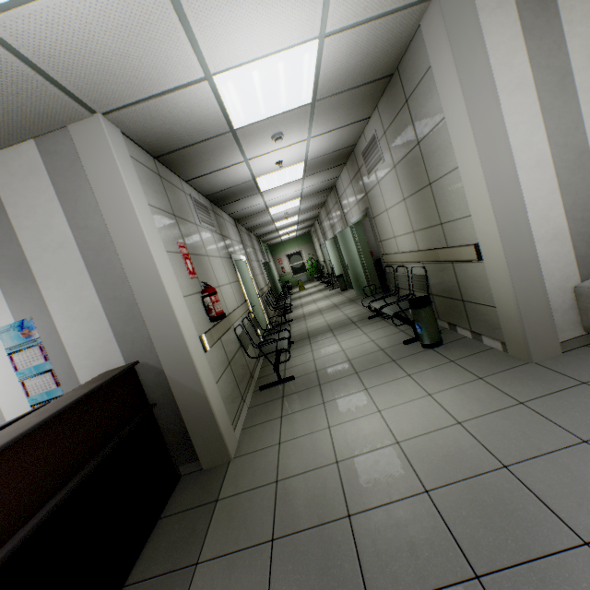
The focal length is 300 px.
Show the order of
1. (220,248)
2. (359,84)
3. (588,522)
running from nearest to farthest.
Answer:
(588,522)
(359,84)
(220,248)

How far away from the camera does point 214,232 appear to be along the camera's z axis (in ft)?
17.6

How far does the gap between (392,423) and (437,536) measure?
103 centimetres

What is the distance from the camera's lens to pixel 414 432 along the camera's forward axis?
7.73ft

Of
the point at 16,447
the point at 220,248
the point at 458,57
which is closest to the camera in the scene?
the point at 16,447

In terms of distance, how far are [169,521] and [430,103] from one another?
4438mm

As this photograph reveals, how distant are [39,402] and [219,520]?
2.05m

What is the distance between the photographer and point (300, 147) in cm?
470

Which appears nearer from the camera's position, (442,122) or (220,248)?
(442,122)

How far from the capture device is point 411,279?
4656 millimetres

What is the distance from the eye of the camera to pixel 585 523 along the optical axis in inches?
54.3

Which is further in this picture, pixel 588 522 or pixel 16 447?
pixel 16 447

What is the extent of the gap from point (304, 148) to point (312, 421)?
409 centimetres

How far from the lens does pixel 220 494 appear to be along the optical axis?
2.40 m

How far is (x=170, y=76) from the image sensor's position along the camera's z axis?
2.34m

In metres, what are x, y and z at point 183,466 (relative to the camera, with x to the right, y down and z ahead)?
(-1.06, 1.65, 2.83)

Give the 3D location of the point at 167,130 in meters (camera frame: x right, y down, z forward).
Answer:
(-1.32, -1.70, 3.04)

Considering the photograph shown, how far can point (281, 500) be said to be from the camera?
6.98ft

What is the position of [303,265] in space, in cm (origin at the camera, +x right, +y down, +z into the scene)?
(62, -204, 2072)

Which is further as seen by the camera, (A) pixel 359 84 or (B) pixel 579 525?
(A) pixel 359 84

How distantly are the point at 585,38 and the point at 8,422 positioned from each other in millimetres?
5267

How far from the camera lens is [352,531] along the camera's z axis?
5.64 ft

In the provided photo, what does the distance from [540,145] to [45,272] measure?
4.52 metres
